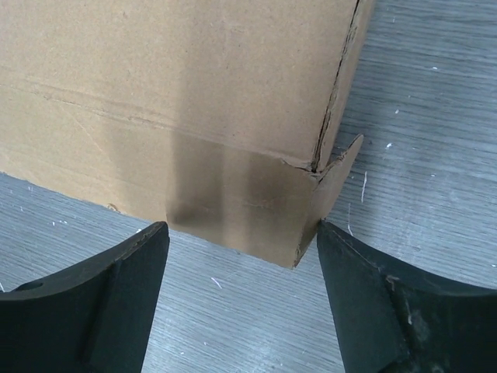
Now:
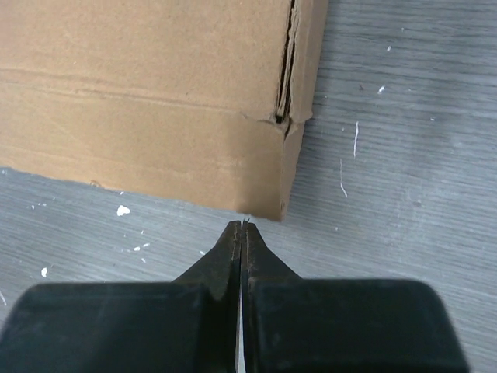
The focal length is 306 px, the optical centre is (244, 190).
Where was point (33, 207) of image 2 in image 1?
[53, 223]
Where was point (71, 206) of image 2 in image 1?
[90, 225]
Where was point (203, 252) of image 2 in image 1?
[214, 279]
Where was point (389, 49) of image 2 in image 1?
[397, 112]
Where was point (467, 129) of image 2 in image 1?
[463, 186]
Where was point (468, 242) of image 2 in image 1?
hidden
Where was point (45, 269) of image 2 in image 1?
hidden
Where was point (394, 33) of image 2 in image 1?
[401, 99]
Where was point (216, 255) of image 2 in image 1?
on the gripper
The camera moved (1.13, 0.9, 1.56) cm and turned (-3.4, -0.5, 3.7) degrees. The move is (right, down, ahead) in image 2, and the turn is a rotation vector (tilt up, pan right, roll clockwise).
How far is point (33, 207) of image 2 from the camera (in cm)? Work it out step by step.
Same point in image 1: (53, 223)
Lens distortion: small
Without the rotation = (53, 223) rotated by (3.4, 0.5, -3.7) degrees = (60, 217)
Parallax in x = 60 − 33 = 27 px
Pixels from centre = 60 − 244 = -184 px
Depth = (focal length × move right − pixels from centre × move ahead) ÷ parallax = (306 × 1.13 − (-184) × 1.56) ÷ 27 = (345.78 − (-287.04)) ÷ 27 = 632.82 ÷ 27 = 23.4 cm
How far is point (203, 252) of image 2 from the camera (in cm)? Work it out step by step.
Same point in image 1: (214, 279)
Lens distortion: small
Without the rotation = (214, 279) rotated by (3.4, 0.5, -3.7) degrees = (222, 261)
Parallax in x = 222 − 203 = 19 px
Pixels from centre = 222 − 244 = -22 px
Depth = (focal length × move right − pixels from centre × move ahead) ÷ parallax = (306 × 1.13 − (-22) × 1.56) ÷ 19 = (345.78 − (-34.32)) ÷ 19 = 380.1 ÷ 19 = 20.0 cm
